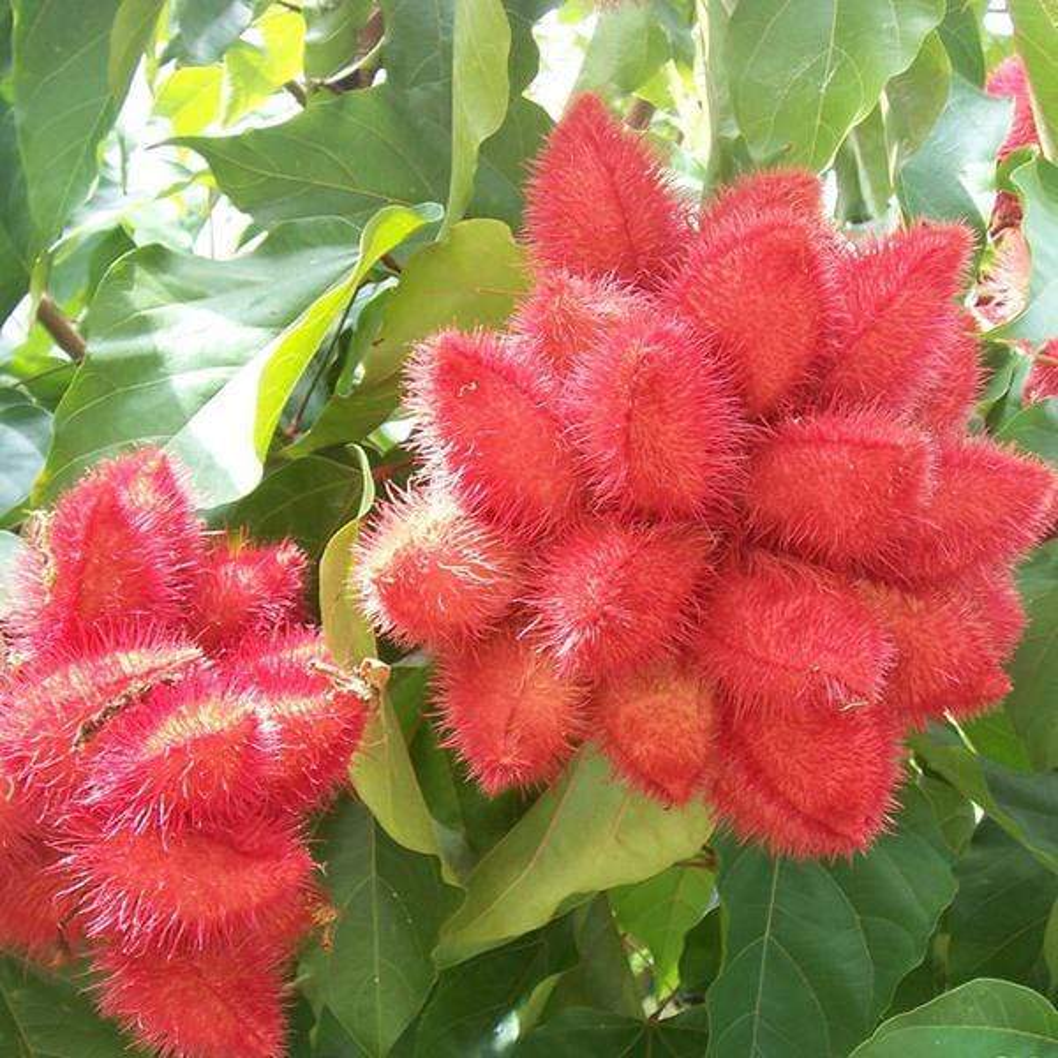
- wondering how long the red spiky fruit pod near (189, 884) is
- Approximately 46 millimetres
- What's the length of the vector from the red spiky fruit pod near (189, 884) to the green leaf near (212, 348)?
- Approximately 148 millimetres
